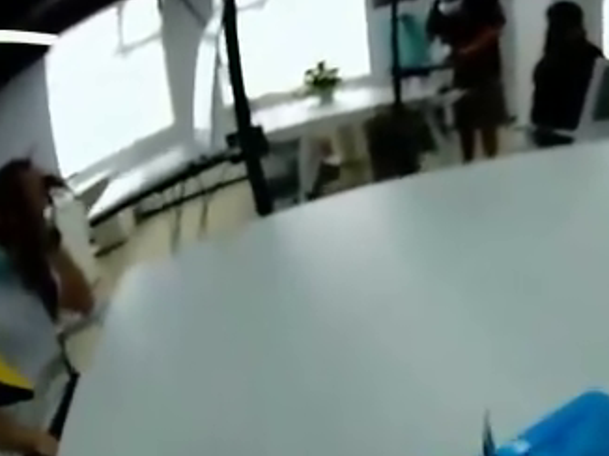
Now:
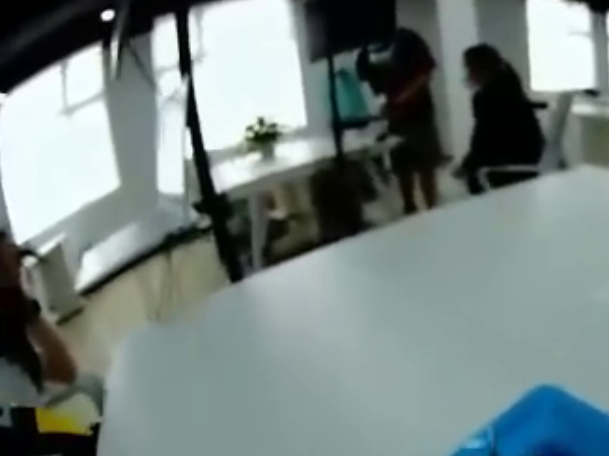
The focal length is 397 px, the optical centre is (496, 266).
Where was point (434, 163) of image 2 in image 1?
[498, 122]
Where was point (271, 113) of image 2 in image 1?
[333, 59]
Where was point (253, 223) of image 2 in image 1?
[301, 164]
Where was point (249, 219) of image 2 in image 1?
[297, 160]
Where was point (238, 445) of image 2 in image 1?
[217, 404]
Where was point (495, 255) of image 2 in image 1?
[553, 215]
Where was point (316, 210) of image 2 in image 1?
[372, 157]
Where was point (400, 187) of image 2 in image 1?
[461, 143]
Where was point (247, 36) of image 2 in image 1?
out of view
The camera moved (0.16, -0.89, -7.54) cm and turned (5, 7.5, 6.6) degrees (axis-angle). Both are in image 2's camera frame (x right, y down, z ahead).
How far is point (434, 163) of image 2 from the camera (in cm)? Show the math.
Same point in image 1: (498, 122)
Lens distortion: too large to triangulate
Depth by eye ≈ 258.6 cm
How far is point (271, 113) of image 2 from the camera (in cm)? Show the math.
Same point in image 1: (333, 59)
Lens distortion: too large to triangulate
Depth by eye ≈ 336.6 cm
